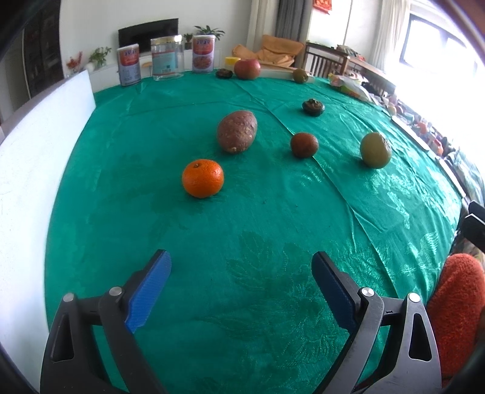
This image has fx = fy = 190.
- the orange near <202, 178> width, estimated: 3 cm
- which farther the orange near <202, 178> vs the red apple near <248, 68>: the red apple
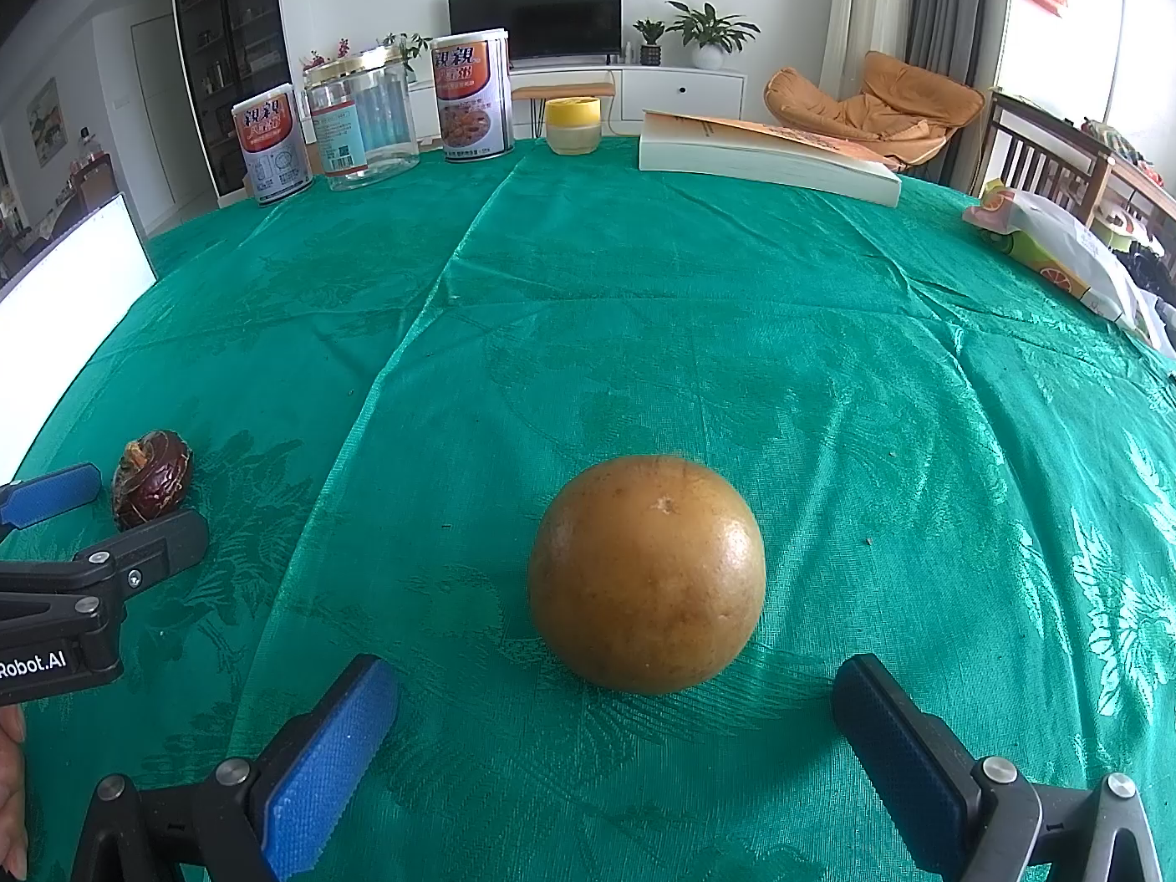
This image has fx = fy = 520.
- the round brownish-orange fruit near <644, 576> width, estimated: 4 cm
- which farther the round brownish-orange fruit near <644, 576> vs the green cloth near <969, 477>: the green cloth
